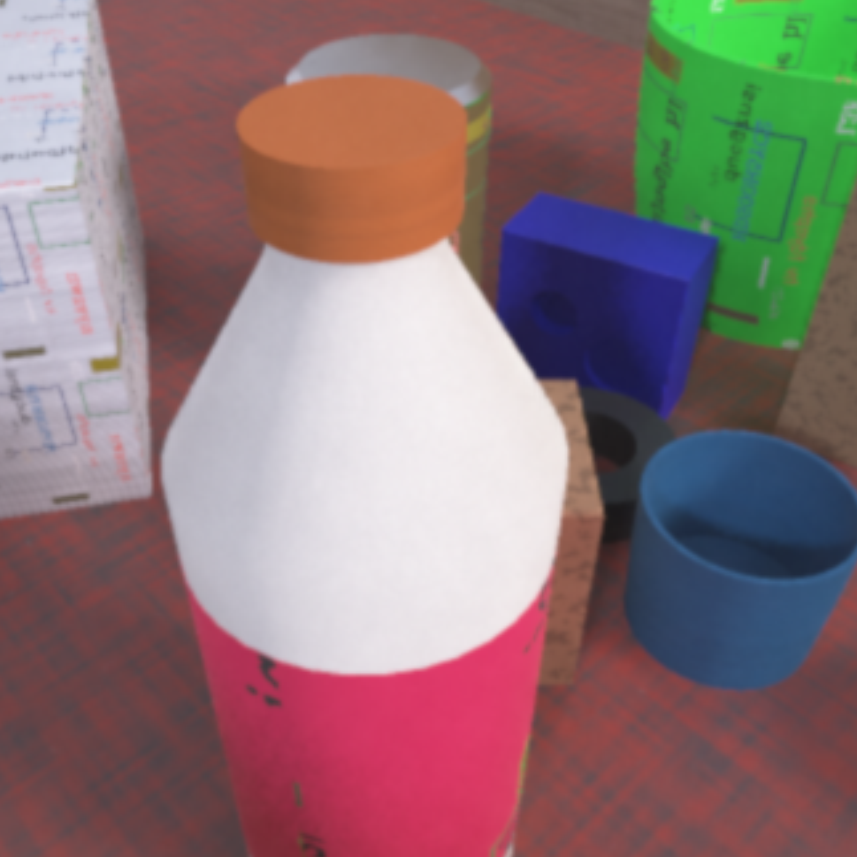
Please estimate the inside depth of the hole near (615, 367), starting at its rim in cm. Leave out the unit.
0.3
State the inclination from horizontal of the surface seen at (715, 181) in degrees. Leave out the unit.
86
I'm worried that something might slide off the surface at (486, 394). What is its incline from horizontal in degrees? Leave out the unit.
60
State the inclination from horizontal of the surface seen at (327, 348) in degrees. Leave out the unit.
60
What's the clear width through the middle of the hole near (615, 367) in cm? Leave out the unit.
2.4
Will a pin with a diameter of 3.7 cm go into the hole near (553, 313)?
no
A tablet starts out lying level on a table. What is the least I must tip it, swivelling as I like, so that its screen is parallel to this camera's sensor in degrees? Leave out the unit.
50
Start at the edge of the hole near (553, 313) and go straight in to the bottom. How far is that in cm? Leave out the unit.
0.7
